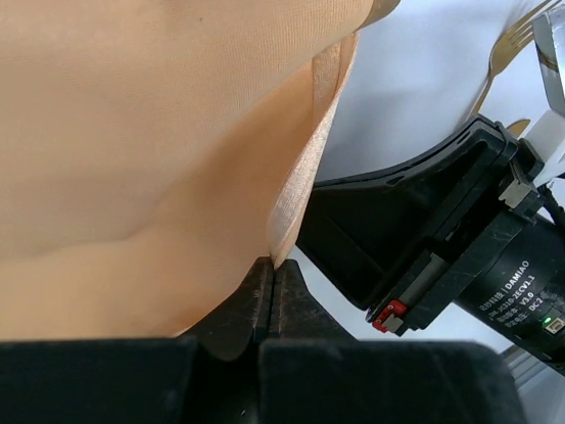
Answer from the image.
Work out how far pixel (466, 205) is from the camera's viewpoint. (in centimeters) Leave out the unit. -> 16.1
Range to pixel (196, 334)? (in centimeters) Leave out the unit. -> 7.8
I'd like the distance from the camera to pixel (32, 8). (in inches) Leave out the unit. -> 5.7
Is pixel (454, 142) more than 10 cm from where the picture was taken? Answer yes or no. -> Yes
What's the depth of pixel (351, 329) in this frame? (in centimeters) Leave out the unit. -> 31.3
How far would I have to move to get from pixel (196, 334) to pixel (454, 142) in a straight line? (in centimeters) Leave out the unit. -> 14.9
